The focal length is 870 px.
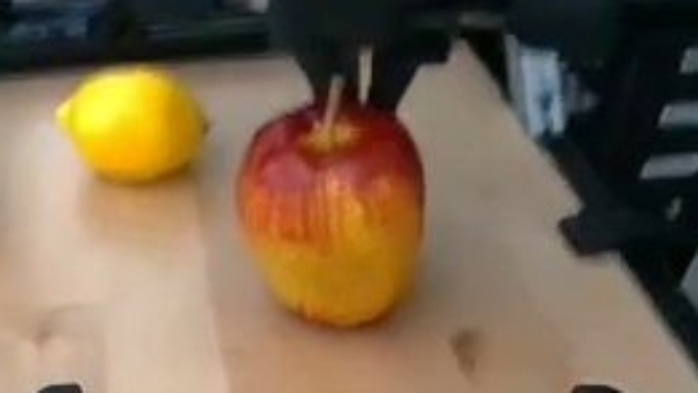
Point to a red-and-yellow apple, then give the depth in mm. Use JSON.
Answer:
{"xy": [330, 209], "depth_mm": 317}

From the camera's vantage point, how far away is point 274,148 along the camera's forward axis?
1.084ft

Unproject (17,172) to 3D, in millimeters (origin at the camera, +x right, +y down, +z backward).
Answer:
(-170, -13, -432)

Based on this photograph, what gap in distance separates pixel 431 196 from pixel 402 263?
10.1 cm

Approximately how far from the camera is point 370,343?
0.352m

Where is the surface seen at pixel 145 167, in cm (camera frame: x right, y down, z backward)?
(-9.9, -1.4, -41.7)

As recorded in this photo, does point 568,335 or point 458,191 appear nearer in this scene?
point 568,335

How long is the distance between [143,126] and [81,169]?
0.050 metres

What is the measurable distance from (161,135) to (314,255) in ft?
0.430

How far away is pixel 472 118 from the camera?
19.28 inches

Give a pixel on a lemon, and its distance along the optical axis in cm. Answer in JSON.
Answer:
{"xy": [132, 124], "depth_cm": 41.0}

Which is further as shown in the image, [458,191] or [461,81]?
[461,81]

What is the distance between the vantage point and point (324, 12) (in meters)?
0.294

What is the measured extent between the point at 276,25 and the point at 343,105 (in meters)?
0.053

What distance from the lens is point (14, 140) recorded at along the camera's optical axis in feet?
1.498

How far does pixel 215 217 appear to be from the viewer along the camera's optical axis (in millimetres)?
412

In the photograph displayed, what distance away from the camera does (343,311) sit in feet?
1.118

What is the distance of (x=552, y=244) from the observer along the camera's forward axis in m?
0.409
